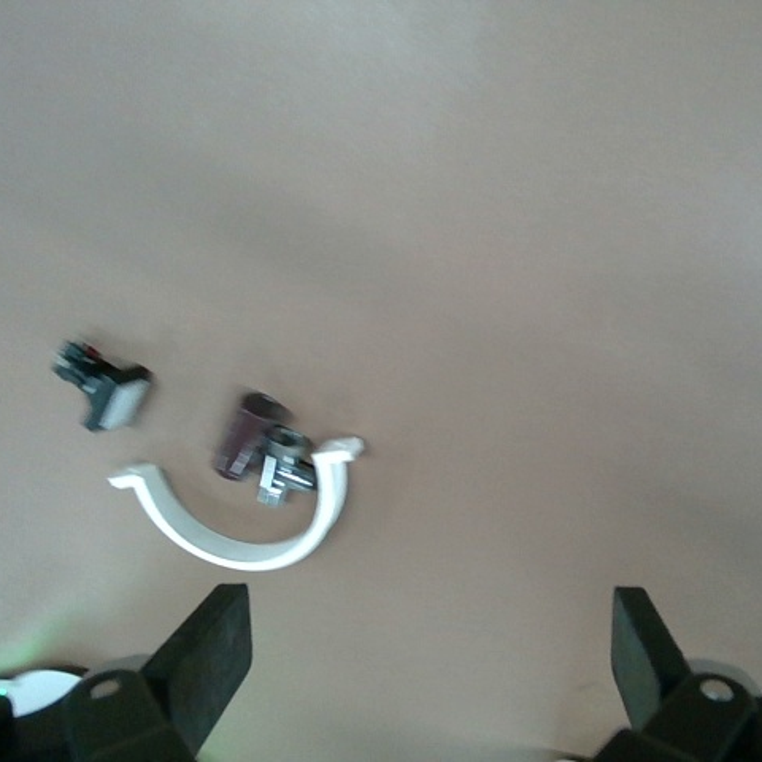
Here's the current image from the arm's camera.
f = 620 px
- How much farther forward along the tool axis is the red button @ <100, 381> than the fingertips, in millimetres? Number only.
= 278
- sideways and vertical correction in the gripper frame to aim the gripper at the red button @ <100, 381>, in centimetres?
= 26 to the left, 4 up
